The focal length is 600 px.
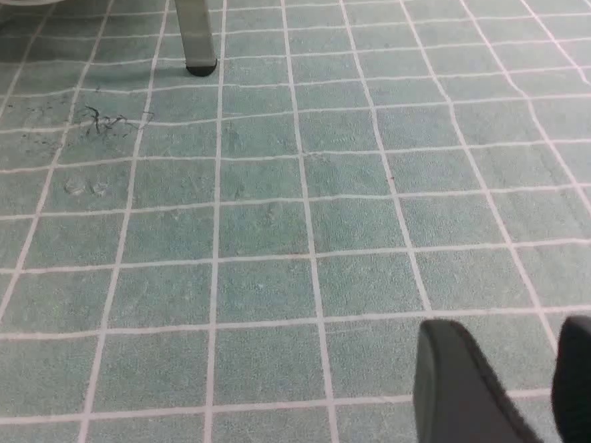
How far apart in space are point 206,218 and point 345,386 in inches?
4.66

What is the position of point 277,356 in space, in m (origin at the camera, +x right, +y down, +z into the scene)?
(-0.008, 0.057, 0.255)

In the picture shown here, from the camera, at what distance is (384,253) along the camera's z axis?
29.7 cm

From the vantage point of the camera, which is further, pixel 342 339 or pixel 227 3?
pixel 227 3

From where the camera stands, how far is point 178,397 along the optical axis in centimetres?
24.1

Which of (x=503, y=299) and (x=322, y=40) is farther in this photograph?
(x=322, y=40)

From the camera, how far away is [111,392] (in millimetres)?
243

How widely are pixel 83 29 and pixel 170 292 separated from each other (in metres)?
0.280

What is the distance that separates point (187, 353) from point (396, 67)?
0.844ft

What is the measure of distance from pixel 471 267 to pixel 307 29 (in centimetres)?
24.9

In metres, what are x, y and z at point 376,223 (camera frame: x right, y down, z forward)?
(0.041, 0.001, 0.311)

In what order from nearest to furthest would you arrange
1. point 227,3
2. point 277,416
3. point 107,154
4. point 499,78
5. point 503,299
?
point 277,416, point 503,299, point 107,154, point 499,78, point 227,3

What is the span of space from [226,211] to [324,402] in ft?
0.393

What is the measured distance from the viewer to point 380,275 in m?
0.287

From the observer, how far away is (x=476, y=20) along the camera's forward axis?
1.531 ft

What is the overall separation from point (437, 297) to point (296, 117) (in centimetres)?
15.5

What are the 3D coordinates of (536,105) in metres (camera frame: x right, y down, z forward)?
(0.149, -0.072, 0.385)

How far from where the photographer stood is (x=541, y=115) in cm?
37.9

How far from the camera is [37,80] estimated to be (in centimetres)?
41.3

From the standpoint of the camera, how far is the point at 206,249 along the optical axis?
11.76 inches

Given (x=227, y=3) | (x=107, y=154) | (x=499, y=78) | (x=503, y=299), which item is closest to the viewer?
(x=503, y=299)

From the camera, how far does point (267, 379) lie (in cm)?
24.7

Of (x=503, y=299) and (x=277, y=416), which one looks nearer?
(x=277, y=416)
